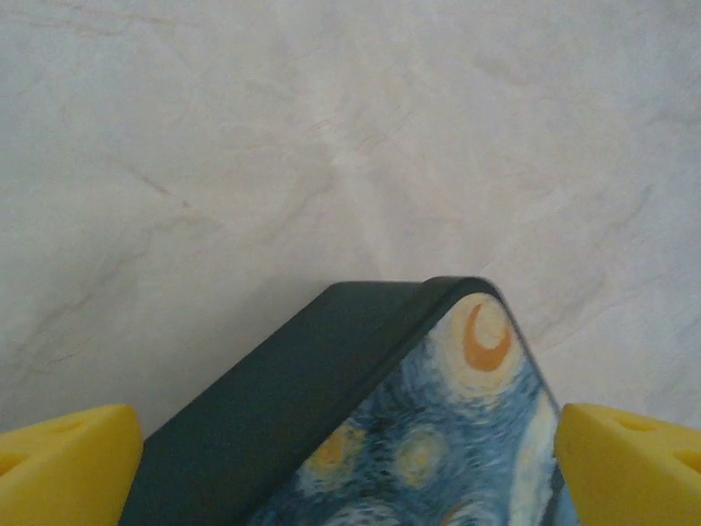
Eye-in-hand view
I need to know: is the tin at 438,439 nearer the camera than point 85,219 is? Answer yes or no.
yes
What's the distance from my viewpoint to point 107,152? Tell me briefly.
Roughly 141 millimetres from the viewpoint.
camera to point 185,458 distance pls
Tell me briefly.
Around 114 millimetres.
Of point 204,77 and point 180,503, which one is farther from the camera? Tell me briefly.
Point 204,77.
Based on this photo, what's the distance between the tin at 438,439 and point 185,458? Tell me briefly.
Around 67 millimetres, point to point.
